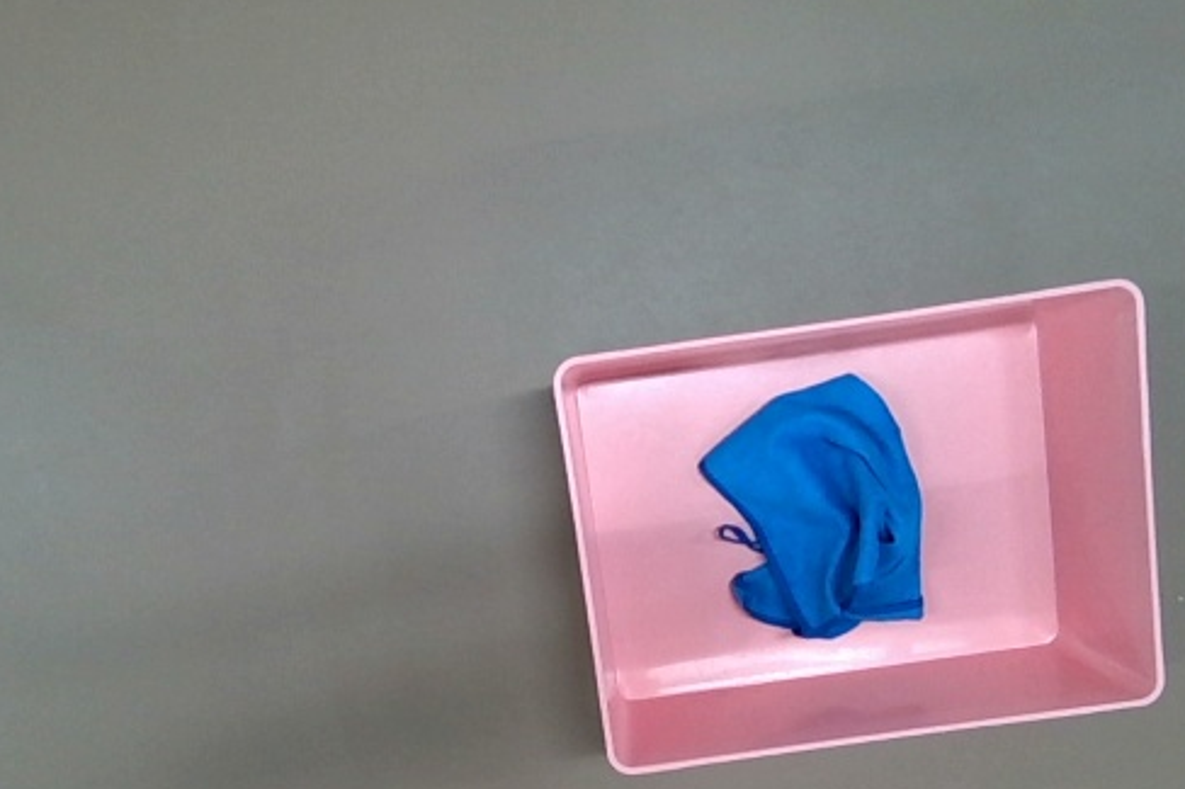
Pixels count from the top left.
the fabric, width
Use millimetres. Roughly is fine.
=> ~125 millimetres
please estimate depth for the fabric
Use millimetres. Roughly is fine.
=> ~593 millimetres
